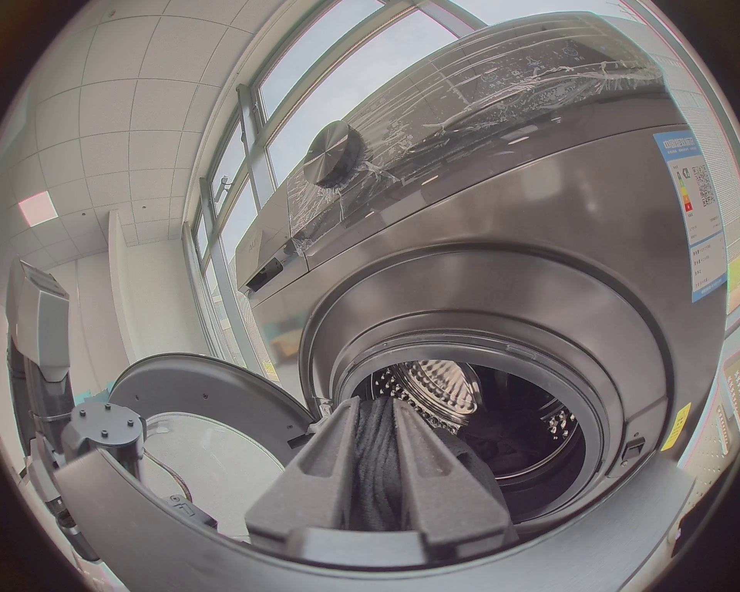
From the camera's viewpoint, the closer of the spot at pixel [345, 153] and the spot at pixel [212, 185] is the spot at pixel [345, 153].
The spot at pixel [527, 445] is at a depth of 9.3 in.
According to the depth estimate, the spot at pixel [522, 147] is 3.2 in from the camera.
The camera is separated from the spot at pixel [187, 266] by 108.3 in.
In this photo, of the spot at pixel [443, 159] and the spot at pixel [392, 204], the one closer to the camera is the spot at pixel [443, 159].
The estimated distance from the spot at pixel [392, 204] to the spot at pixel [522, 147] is 3.7 in.
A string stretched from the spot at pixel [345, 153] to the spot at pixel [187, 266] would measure 163.5 in.
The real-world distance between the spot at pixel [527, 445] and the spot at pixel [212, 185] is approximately 141.7 in.
